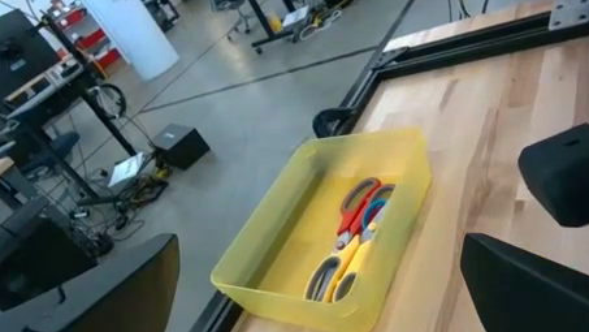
Question: What depth does the camera see the spot at column 235, row 47 at?
[A] 57.6 ft
[B] 18.0 ft
[C] 32.2 ft
[D] 10.1 ft
Answer: B

Question: What depth does the camera see the spot at column 287, row 130 at?
[A] 16.5 ft
[B] 27.5 ft
[C] 9.9 ft
Answer: C

Question: What depth does the camera see the spot at column 104, row 314 at?
[A] 0.2 ft
[B] 0.4 ft
Answer: A

Question: What depth does the camera see the spot at column 134, row 119 at?
[A] 30.5 ft
[B] 15.4 ft
[C] 11.0 ft
[D] 21.7 ft
Answer: B

